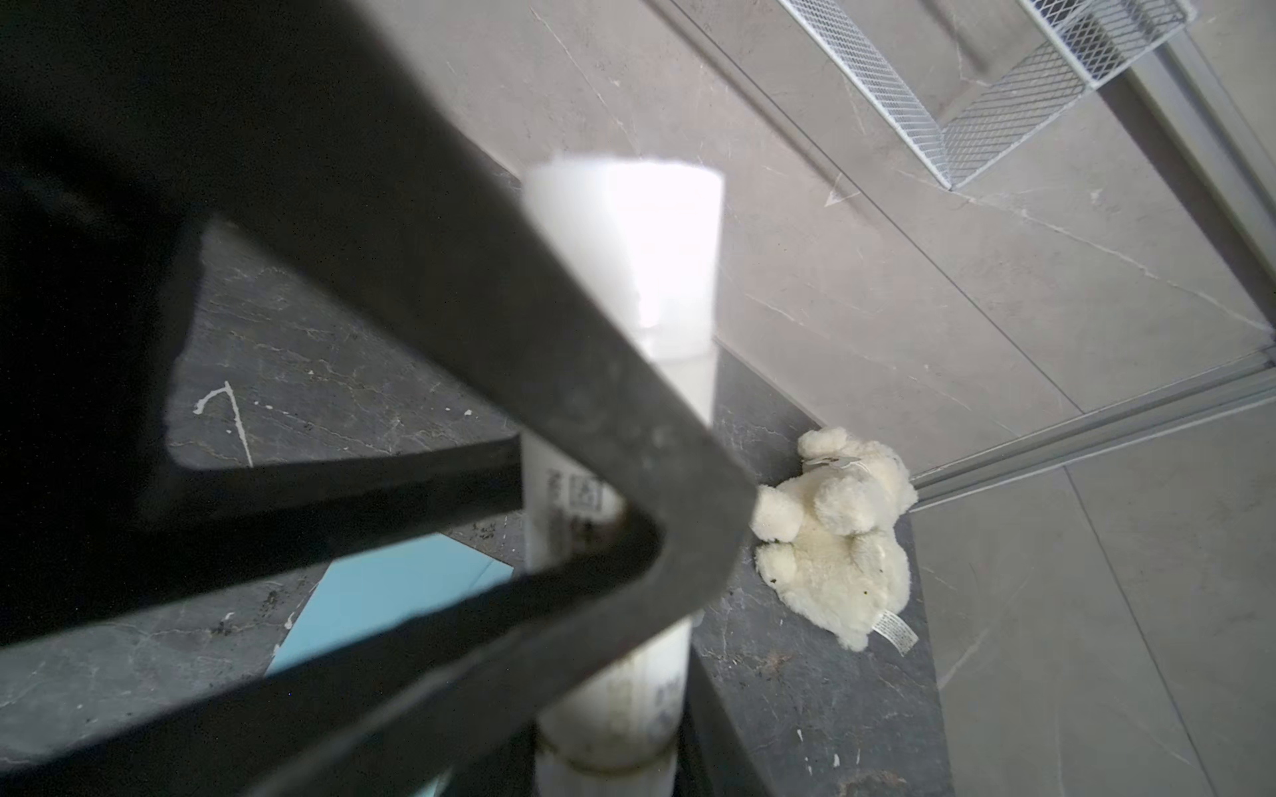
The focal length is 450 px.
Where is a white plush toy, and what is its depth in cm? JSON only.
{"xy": [835, 560], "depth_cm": 41.8}
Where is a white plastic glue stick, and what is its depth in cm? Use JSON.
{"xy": [627, 220], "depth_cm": 4.3}
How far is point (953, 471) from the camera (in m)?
0.681
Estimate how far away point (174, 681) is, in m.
0.220
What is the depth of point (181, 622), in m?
0.230
